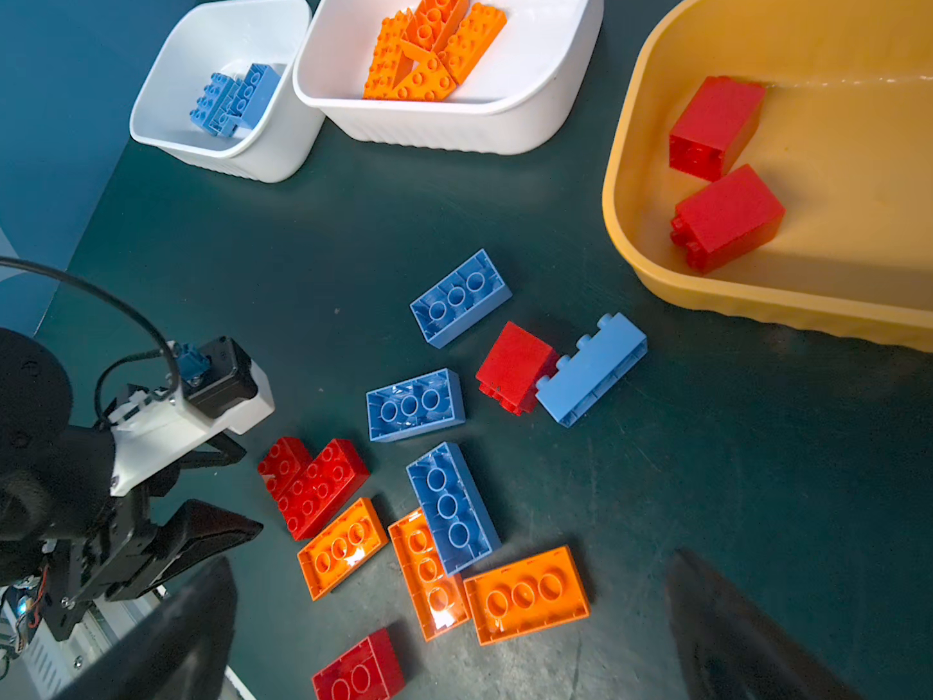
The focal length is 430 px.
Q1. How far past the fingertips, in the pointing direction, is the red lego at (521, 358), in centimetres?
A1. 16.8

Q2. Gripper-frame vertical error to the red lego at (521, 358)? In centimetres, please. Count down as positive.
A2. 3.5

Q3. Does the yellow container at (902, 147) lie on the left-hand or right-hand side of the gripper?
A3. right

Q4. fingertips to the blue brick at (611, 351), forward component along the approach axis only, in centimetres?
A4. 15.1

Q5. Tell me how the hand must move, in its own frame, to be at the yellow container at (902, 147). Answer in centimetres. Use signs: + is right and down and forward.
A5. [24.7, -7.3, 18.9]

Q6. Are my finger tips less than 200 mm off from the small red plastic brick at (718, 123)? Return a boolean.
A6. False

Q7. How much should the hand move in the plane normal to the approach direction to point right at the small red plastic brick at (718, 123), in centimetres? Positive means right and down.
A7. [15.9, -8.3]

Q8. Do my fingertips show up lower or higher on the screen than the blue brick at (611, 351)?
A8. Lower

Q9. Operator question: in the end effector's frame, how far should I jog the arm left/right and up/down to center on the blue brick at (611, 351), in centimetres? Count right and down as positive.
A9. [9.6, 2.1]

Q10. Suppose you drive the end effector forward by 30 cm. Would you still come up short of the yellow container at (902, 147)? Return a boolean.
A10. False

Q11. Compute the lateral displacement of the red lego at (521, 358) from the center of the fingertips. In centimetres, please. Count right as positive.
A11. 5.0

